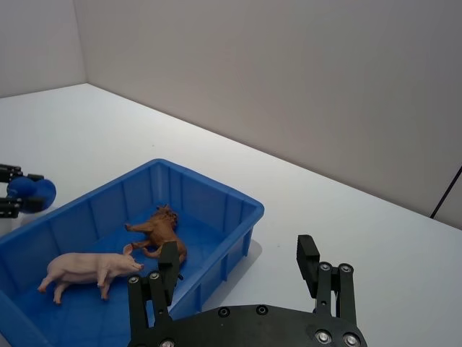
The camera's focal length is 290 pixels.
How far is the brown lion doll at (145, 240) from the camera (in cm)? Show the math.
Physical span: about 6.2 cm
Opposite edges: (126, 246), (175, 233)
Span in pixels = sqrt((175 - 126)^2 + (246 - 233)^2) = 51 px
Distance from the camera = focal length * physical span / span in pixels = 290 * 6.2 / 51 = 35.3 cm
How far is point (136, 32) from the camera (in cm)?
68.6
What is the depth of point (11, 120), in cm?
62.4
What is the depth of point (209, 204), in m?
0.381
